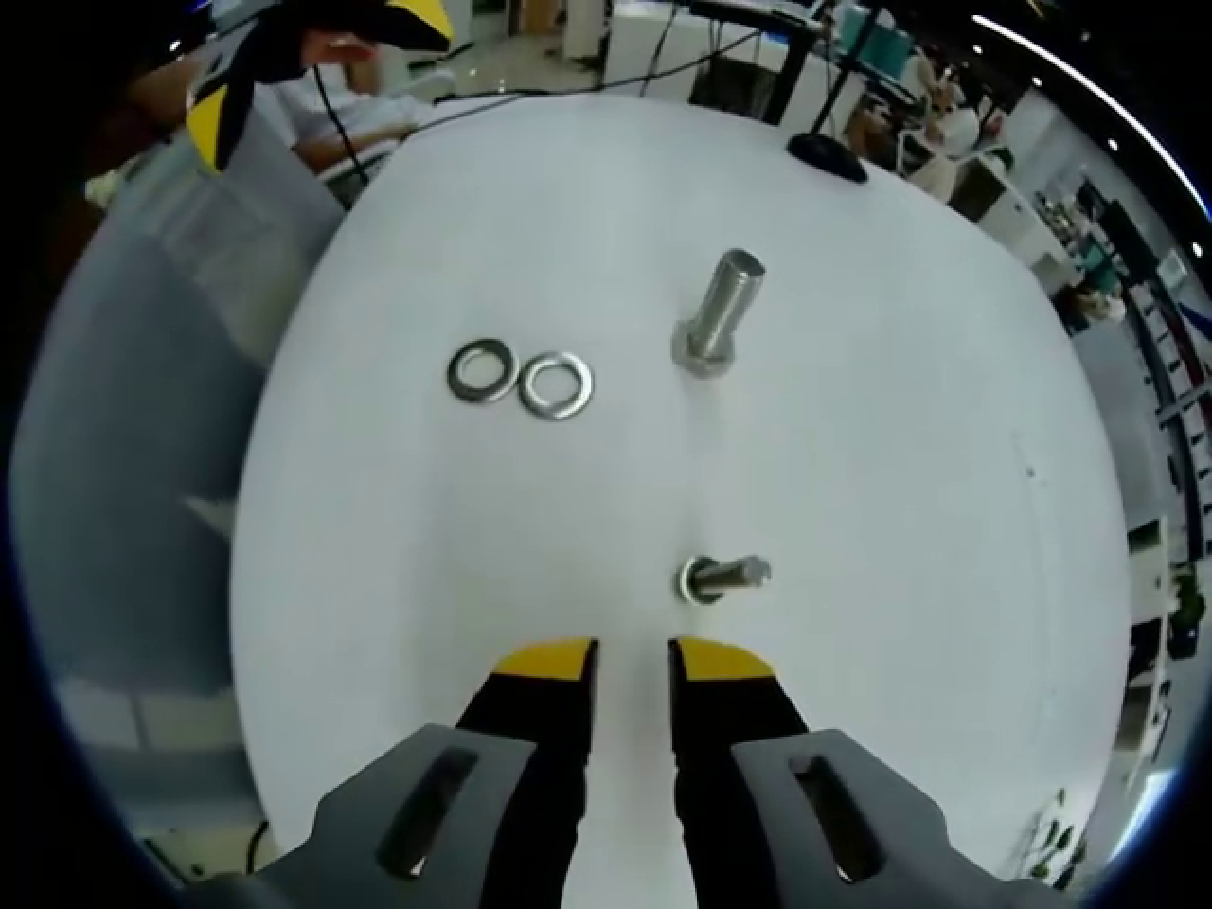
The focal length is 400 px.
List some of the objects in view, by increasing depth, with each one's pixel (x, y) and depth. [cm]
- silver metal bolt: [703, 580], 13.9 cm
- metal washer: [684, 586], 15.5 cm
- metal washer: [533, 402], 17.6 cm
- silver metal bolt: [703, 345], 18.1 cm
- metal washer: [500, 351], 18.4 cm

